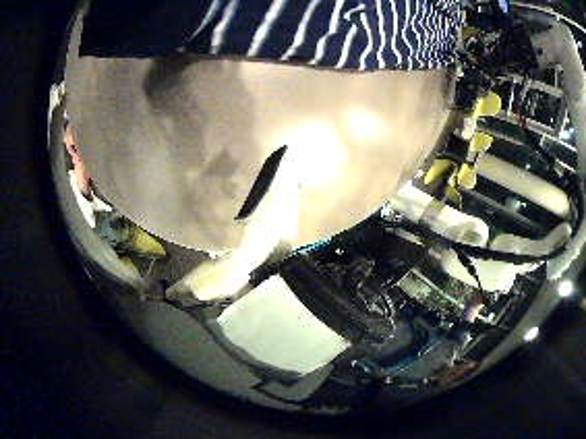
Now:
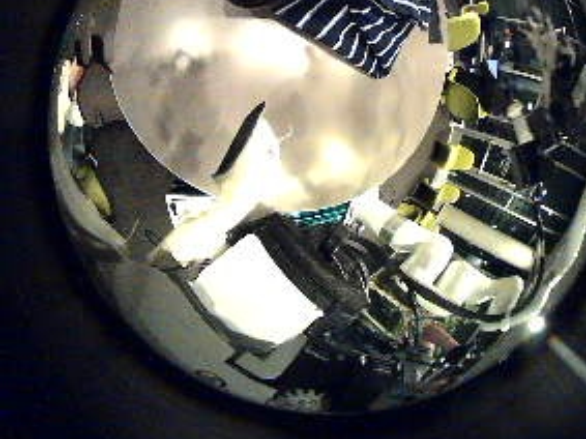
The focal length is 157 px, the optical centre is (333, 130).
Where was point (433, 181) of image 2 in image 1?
[463, 131]
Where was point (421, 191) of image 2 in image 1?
[453, 144]
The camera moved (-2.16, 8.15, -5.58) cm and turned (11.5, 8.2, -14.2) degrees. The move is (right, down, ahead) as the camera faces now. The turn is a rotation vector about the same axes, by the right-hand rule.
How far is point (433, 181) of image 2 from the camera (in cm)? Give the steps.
In image 1: (463, 131)
Lens distortion: too large to triangulate
Estimated depth ≈ 325.2 cm
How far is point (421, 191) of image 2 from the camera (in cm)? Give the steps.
In image 1: (453, 144)
Lens distortion: too large to triangulate
Estimated depth ≈ 291.1 cm
